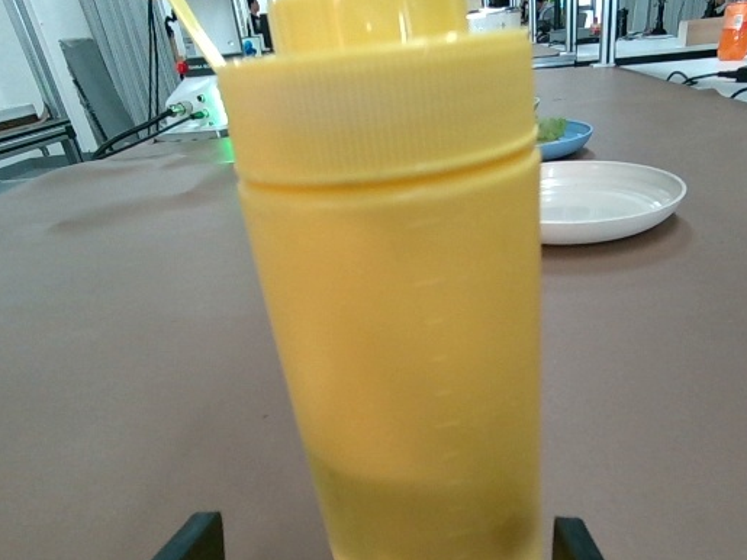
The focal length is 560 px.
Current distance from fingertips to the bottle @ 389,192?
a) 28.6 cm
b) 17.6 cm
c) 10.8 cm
c)
